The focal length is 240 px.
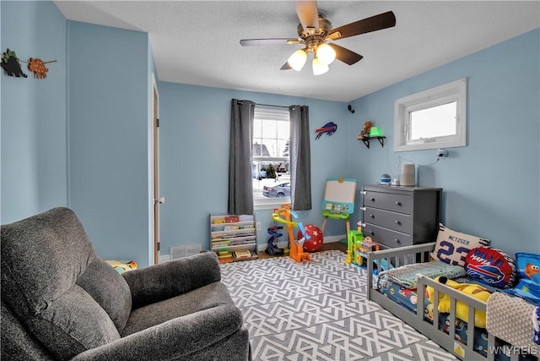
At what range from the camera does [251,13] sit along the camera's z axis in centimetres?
183

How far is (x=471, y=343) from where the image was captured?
61.1 inches

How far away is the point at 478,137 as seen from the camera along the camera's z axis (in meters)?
2.43

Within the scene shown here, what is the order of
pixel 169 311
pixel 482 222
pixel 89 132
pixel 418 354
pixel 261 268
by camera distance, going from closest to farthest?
pixel 169 311 → pixel 418 354 → pixel 89 132 → pixel 482 222 → pixel 261 268

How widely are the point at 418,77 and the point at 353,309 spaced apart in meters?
2.80

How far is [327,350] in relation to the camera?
66.4 inches

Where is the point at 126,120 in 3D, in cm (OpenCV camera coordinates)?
(-121, -51, 206)

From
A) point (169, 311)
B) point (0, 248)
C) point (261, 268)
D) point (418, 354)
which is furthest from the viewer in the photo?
point (261, 268)

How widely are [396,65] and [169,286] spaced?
312 centimetres

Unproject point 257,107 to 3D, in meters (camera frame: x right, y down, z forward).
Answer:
(-0.19, -1.13, 3.76)

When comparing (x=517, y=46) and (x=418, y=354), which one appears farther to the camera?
(x=517, y=46)

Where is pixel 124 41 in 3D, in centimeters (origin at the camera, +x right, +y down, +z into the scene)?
(-123, -118, 205)

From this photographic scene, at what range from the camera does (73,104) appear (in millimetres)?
1939

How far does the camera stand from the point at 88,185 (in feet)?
6.51

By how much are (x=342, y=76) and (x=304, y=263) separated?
247cm

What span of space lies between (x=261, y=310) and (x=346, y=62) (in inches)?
90.3

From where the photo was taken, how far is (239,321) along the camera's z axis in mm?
1022

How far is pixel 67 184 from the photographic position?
1939 mm

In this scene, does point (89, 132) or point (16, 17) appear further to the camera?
point (89, 132)

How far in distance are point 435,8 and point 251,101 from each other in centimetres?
244

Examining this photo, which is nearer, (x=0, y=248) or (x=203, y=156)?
(x=0, y=248)

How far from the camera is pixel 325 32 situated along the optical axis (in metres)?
1.73

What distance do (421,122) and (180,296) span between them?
3329 mm
